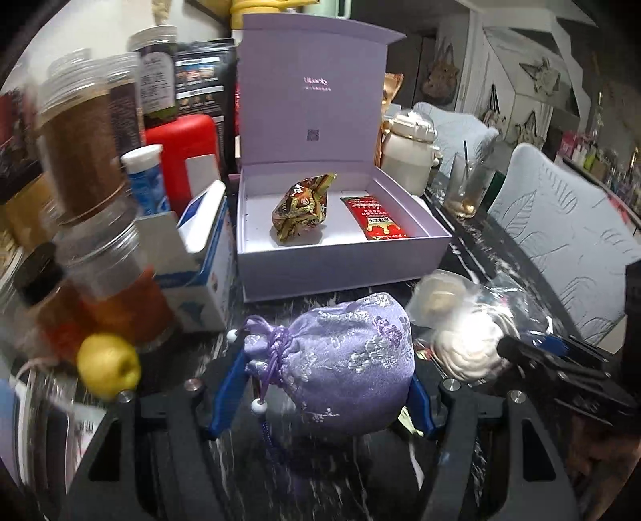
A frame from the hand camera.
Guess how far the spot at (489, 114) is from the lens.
~1.326 m
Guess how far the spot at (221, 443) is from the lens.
~0.131 m
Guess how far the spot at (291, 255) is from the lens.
~0.204 m
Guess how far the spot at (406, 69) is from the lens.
~2.246 m
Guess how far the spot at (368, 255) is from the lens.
~0.226 m
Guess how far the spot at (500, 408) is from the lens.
~0.057 m
